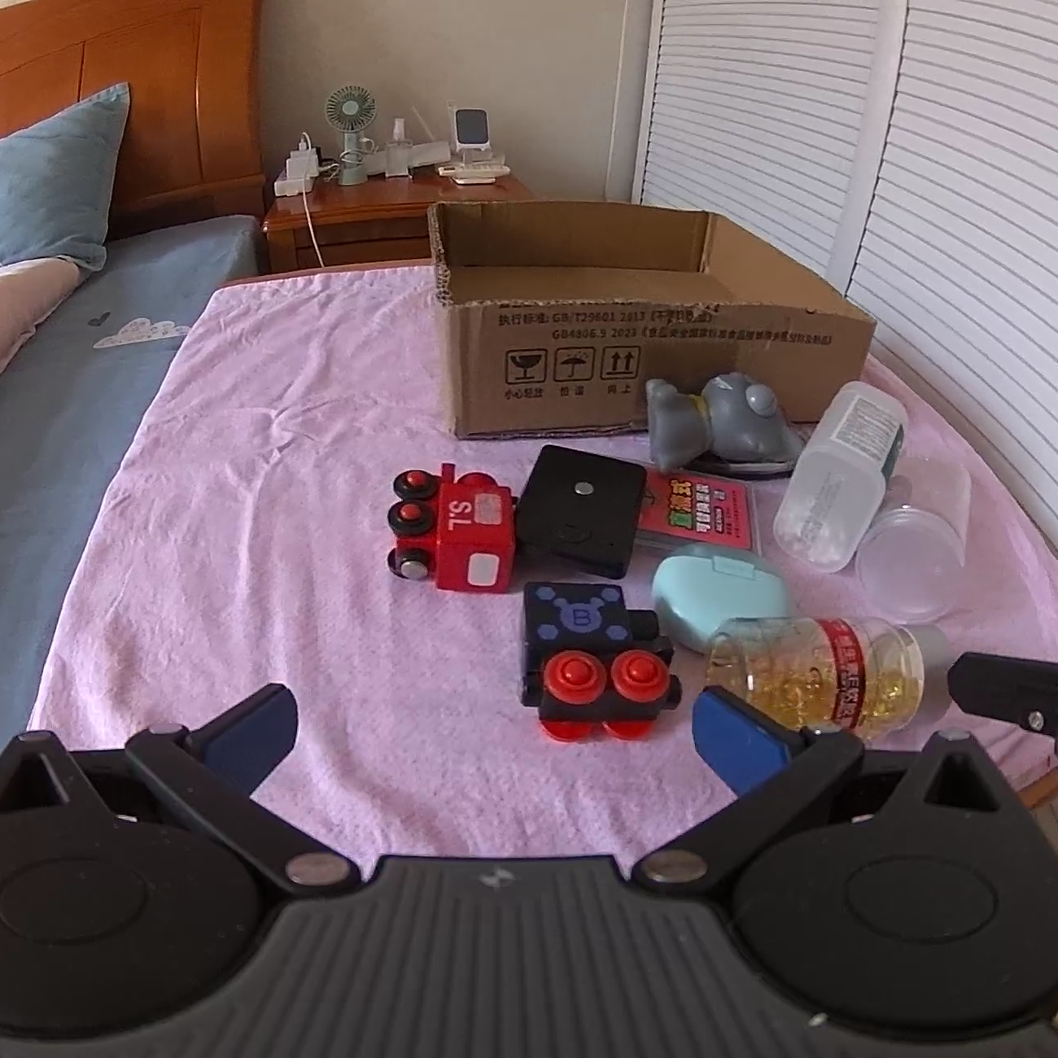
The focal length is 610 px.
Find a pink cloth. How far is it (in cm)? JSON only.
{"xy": [233, 563], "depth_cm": 25.1}
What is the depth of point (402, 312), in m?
0.42
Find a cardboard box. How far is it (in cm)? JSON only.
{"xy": [618, 328], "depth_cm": 27.4}
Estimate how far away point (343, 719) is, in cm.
20.1
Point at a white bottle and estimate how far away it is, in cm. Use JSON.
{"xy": [844, 468], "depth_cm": 22.0}
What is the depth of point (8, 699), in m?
0.27
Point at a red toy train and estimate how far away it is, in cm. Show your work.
Position in the image: (451, 526)
Opposite edges: (388, 520), (515, 533)
Size in the image = √((515 - 388)² + (533 - 520)²) = 128 px
Real size ≈ 4.9 cm
Depth = focal length × real size / size in the image = 610 × 4.9 / 128 = 23.4 cm
